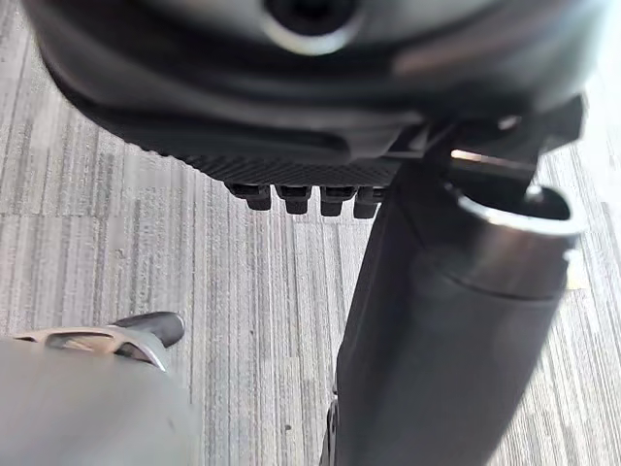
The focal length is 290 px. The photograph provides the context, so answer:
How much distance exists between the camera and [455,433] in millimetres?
63

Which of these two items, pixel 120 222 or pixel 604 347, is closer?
pixel 120 222

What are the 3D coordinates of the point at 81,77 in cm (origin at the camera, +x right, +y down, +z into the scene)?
(-3.6, -2.5, 4.2)

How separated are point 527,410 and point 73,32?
3.062 feet

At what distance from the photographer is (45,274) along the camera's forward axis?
47.9 centimetres

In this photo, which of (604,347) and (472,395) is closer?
(472,395)

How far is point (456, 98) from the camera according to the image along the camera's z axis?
0.040 metres

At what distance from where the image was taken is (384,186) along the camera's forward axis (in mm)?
66

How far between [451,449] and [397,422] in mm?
15

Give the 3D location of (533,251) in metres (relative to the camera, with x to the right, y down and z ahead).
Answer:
(0.033, 0.001, 0.045)

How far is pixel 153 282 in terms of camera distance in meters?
0.518

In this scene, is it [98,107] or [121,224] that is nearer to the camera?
[98,107]

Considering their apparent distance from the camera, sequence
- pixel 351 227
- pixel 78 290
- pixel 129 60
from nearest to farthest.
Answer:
pixel 129 60 < pixel 78 290 < pixel 351 227

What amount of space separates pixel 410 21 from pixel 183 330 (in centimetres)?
57.3

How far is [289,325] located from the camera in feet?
1.874

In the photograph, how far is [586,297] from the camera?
825mm

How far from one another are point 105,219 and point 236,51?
24.03 inches

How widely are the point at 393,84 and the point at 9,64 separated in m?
0.831

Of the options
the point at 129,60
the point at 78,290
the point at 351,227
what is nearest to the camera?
the point at 129,60

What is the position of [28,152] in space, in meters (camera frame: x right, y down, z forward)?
(-0.520, -0.167, 0.503)

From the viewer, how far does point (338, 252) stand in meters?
0.630

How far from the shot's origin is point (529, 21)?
0.033 metres

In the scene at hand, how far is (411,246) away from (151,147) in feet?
0.182
